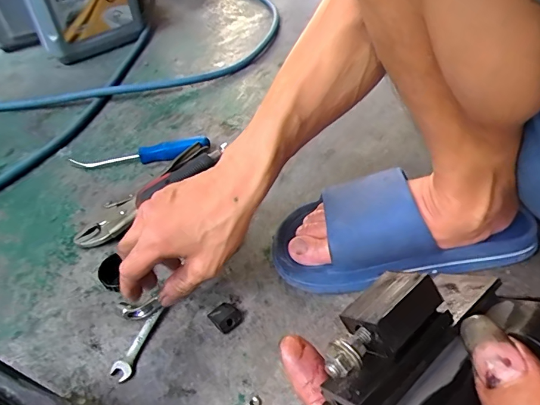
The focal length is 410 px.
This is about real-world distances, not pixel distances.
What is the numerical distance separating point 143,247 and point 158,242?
0.48 inches

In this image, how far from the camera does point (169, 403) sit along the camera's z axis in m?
0.36

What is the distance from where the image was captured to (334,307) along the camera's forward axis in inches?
16.35

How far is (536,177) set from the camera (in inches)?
13.45

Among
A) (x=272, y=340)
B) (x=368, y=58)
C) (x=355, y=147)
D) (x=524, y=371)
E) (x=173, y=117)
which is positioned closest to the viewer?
(x=524, y=371)

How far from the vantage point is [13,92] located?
0.79m

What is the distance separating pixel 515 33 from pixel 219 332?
0.34 m

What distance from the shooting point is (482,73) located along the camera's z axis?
0.21 m

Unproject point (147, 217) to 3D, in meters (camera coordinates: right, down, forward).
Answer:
(-0.096, 0.011, 0.324)

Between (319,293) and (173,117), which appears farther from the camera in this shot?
(173,117)

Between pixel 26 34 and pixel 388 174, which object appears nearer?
pixel 388 174

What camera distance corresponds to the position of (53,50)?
2.658ft

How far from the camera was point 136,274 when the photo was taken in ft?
1.09

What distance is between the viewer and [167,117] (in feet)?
2.22

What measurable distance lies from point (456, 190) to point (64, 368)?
392 millimetres

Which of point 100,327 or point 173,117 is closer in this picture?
point 100,327

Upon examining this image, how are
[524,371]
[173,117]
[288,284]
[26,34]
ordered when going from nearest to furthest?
[524,371] < [288,284] < [173,117] < [26,34]

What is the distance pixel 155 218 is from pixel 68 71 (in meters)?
0.62

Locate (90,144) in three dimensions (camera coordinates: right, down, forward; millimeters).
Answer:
(-275, -89, 634)

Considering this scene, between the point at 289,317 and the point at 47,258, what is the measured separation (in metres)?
0.29

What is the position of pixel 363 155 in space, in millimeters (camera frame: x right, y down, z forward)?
(132, -67, 586)

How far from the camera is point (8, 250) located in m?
0.49

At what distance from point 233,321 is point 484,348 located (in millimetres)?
293
